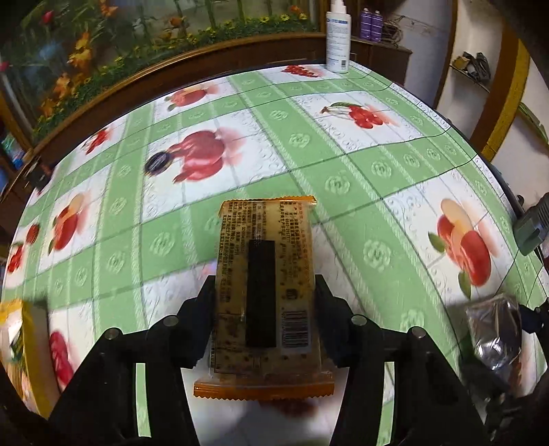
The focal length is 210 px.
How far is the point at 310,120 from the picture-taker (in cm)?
22.1

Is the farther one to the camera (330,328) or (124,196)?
(124,196)

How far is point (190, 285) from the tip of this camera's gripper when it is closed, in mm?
50

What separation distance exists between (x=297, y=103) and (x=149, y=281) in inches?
10.38

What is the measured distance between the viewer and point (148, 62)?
0.663 meters

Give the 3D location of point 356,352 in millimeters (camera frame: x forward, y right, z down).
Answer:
(58, 32, 44)

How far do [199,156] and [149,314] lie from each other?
0.157m

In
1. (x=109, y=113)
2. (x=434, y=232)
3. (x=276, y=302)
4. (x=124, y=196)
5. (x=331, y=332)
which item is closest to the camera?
(x=331, y=332)

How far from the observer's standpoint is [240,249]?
117mm

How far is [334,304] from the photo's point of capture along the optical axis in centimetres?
8.6

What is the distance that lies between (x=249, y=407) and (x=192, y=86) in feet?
1.495

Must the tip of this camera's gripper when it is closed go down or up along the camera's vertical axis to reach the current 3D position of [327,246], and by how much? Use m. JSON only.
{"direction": "up", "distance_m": 0.020}

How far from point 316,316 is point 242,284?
0.134 feet

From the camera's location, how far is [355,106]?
23.8cm

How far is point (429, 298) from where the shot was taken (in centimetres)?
10.9

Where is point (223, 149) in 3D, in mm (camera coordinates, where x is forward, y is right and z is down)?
(206, -42, -78)

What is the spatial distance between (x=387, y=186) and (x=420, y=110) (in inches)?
8.43

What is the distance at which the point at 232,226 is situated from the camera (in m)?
0.125

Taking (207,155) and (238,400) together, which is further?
(207,155)

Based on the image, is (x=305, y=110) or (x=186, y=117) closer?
(x=305, y=110)

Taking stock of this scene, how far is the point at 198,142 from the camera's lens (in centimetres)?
21.9

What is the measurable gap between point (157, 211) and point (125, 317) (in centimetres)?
9.6

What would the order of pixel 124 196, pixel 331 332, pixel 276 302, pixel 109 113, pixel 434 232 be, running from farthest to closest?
pixel 109 113 → pixel 124 196 → pixel 434 232 → pixel 276 302 → pixel 331 332

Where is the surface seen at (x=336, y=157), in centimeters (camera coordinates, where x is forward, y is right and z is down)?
(18.5, 6.8, -6.4)

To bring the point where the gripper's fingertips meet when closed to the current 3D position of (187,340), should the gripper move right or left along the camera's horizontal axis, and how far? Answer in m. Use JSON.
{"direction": "left", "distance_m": 0.030}

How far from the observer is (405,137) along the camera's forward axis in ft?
0.650

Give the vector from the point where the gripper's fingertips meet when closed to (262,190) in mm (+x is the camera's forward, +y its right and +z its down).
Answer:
(41, -1, -64)
